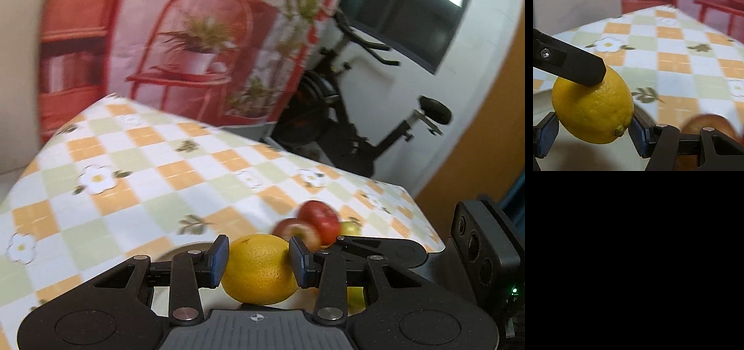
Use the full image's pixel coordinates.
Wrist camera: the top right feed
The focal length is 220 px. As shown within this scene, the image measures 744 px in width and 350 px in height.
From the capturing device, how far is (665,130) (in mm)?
105

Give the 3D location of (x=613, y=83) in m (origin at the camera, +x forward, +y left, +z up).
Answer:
(0.126, 0.015, 0.001)

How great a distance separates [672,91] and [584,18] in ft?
3.455

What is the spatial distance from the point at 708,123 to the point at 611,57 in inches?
9.15

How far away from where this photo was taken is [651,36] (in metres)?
0.446

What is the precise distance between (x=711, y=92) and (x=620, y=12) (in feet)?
3.114

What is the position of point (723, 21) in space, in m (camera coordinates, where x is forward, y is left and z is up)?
(0.821, -0.362, 0.251)

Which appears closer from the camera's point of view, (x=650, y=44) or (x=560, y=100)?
(x=560, y=100)

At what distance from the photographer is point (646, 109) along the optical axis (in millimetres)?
284

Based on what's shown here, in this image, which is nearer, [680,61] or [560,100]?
[560,100]

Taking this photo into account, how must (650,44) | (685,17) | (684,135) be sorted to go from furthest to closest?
(685,17), (650,44), (684,135)

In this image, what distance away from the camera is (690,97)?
306 millimetres

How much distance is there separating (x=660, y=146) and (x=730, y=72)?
1.023 feet

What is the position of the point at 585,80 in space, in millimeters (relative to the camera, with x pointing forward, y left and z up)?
(120, 30, 3)

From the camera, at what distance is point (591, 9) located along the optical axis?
1170 mm

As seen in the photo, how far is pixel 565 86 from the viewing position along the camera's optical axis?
0.126 metres

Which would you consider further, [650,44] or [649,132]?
[650,44]

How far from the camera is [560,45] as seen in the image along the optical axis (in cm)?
10.6

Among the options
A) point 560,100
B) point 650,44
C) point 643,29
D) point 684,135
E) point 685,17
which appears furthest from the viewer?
point 685,17

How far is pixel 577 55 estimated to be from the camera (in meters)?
0.113

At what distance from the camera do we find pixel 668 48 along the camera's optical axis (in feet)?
1.339

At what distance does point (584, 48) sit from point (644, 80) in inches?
5.51

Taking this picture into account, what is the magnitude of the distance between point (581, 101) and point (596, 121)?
1.5cm
